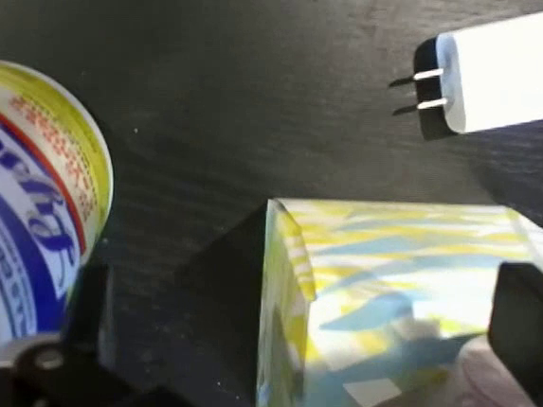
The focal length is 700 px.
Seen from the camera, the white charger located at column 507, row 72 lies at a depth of 30 cm.
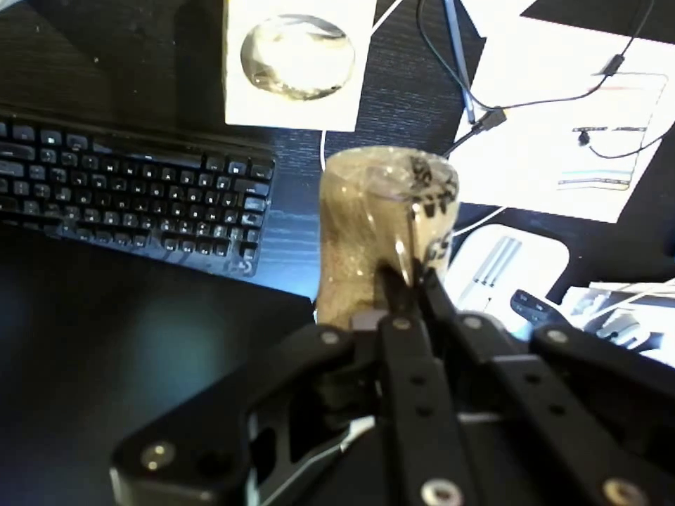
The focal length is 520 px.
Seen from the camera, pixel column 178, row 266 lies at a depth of 56 cm.
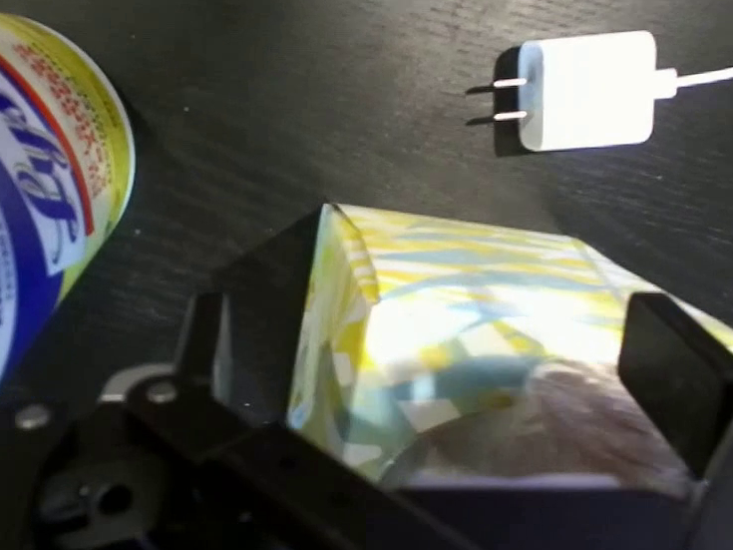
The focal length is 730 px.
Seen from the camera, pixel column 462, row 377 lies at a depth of 19 cm.
